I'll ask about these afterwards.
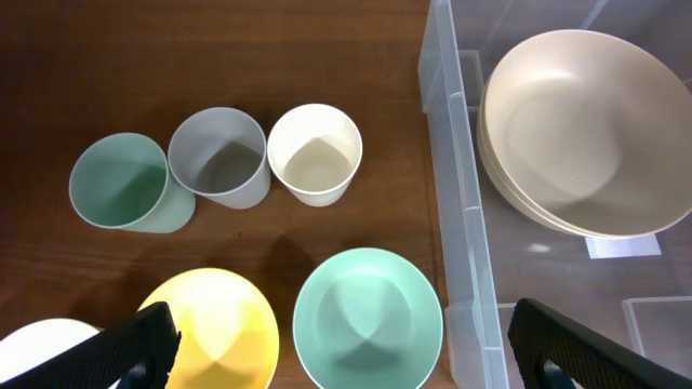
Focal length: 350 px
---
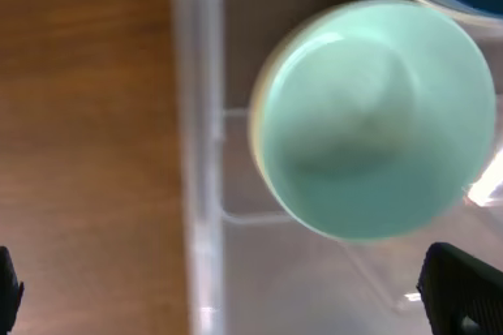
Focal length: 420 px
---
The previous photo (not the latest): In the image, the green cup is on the left.
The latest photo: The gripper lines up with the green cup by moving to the right.
